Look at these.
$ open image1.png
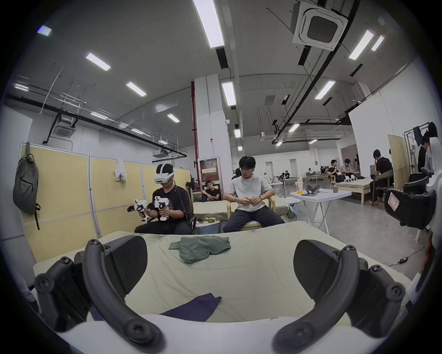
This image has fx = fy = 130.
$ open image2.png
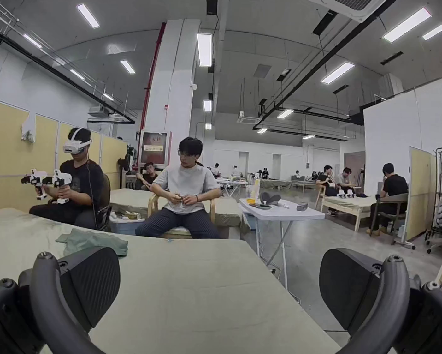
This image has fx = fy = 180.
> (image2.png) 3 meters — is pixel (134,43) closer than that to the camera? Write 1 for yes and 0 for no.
0
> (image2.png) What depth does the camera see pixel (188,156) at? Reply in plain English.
Approximately 1.57 meters.
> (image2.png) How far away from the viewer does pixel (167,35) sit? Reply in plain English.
Roughly 3.84 meters.
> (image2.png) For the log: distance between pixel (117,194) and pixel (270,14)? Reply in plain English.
About 5.60 meters, straight-line.
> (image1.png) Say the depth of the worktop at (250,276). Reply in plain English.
Close to 0.48 meters.
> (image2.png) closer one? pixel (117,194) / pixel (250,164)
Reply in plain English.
Closer: pixel (117,194)
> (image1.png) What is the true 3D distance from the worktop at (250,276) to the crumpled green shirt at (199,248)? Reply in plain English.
I'd say 0.39 meters.
